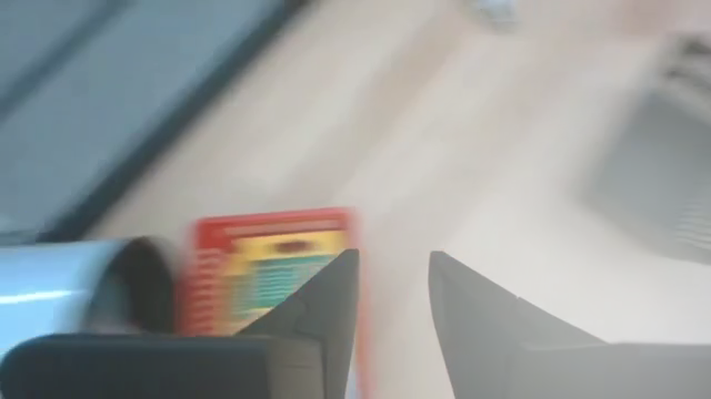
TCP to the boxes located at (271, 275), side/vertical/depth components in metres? left by 0.071 / down by 0.076 / forward by 0.119
